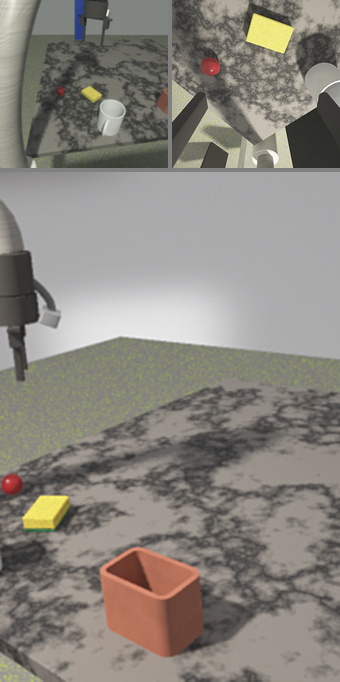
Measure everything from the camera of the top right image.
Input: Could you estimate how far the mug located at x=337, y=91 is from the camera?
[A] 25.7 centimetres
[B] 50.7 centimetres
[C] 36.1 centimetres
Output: [C]
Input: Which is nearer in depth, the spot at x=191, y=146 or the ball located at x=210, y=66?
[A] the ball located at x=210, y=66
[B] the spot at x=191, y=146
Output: [A]
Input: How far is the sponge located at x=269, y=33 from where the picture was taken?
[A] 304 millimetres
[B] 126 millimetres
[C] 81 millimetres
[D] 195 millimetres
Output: [A]
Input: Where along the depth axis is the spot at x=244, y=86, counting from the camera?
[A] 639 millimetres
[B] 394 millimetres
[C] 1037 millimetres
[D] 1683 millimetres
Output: [B]
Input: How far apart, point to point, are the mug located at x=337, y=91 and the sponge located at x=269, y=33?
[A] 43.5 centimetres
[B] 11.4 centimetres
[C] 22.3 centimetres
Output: [C]
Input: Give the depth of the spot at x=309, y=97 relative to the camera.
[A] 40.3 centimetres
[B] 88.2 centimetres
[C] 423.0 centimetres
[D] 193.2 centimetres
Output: [A]
